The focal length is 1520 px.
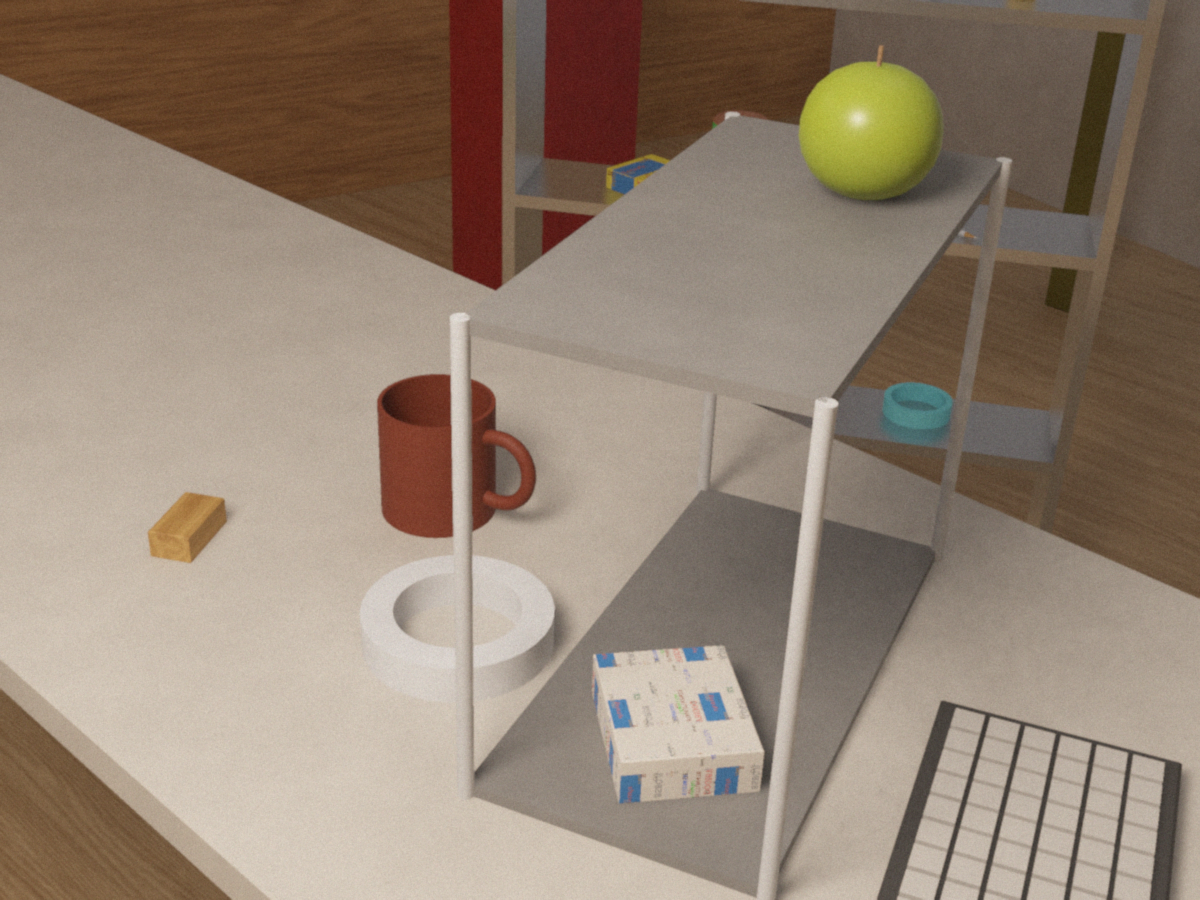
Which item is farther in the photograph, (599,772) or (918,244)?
(599,772)

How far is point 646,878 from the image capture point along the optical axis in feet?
2.45

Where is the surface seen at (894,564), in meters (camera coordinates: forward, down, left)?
(0.984, 0.074, -0.190)

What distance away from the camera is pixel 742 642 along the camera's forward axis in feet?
2.97

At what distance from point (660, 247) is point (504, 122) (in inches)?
50.36

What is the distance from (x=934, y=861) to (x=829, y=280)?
286 millimetres

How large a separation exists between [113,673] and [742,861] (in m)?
0.38

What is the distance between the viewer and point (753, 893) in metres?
0.74

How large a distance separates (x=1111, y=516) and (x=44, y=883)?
5.612ft

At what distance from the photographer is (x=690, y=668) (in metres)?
0.84

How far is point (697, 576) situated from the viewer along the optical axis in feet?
3.16

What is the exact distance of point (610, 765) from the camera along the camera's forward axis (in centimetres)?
80.3

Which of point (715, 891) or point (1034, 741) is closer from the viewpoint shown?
point (715, 891)

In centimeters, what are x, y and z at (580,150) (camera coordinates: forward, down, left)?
(300.2, -59.0, 3.8)

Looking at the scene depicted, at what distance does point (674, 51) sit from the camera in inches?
158.99

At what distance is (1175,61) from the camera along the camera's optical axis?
3390mm

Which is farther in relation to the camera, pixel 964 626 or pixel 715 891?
pixel 964 626
